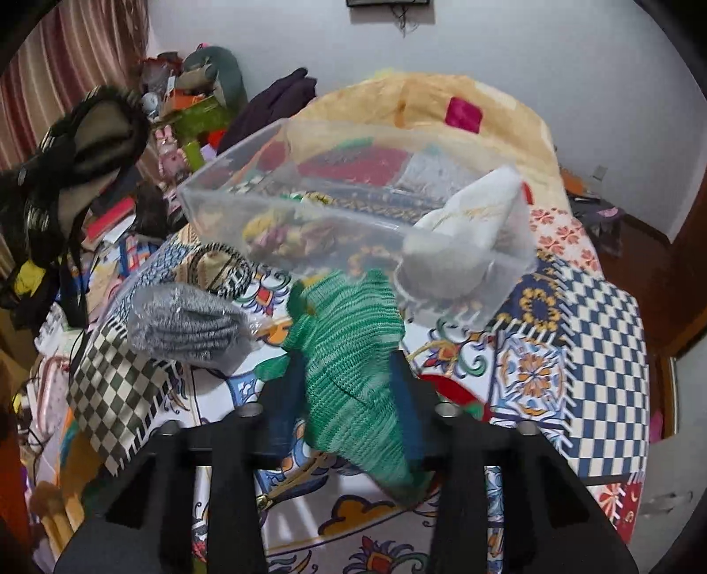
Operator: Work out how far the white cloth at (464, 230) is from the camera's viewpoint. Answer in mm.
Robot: 161 millimeters
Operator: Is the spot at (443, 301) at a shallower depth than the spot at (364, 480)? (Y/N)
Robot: N
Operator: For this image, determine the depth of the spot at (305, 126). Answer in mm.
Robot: 264 millimeters
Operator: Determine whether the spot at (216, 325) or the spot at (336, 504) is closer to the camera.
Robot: the spot at (336, 504)
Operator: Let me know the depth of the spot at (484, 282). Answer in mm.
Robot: 138 millimeters
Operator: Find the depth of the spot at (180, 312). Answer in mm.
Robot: 144 millimeters
